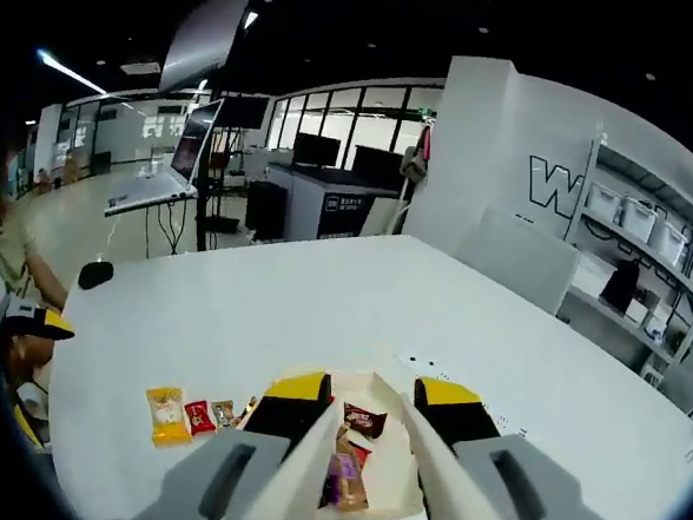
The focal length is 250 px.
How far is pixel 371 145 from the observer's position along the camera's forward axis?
3.67m

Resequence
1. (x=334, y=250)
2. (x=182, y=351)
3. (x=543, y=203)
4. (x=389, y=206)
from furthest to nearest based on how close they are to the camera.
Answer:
(x=389, y=206)
(x=543, y=203)
(x=334, y=250)
(x=182, y=351)

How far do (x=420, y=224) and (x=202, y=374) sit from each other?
8.366 feet

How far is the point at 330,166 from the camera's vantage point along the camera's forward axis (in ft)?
9.44

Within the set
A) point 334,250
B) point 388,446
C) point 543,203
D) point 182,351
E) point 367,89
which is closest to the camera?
point 388,446

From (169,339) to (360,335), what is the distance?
1.038ft

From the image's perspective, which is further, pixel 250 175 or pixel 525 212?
pixel 250 175

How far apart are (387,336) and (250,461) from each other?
399 mm

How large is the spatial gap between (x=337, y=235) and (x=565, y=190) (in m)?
2.26

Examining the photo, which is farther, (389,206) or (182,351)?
(389,206)

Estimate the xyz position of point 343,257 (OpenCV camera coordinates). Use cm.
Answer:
(-0.8, -0.6, 69.3)

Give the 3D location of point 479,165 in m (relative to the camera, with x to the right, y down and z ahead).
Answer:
(1.260, -0.927, 2.033)

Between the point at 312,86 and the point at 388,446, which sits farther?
the point at 312,86

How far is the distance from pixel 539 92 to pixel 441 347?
2.76 m

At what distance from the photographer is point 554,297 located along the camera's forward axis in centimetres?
64.7

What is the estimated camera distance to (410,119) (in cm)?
312.1

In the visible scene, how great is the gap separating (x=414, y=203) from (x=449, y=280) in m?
2.02

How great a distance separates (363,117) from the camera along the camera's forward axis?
3713 mm

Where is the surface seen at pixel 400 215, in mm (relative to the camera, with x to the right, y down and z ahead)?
(577, -488, 2621)

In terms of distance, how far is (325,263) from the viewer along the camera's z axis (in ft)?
2.08

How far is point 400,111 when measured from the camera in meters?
3.21

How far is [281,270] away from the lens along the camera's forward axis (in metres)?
0.55

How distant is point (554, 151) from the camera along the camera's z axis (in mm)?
1561
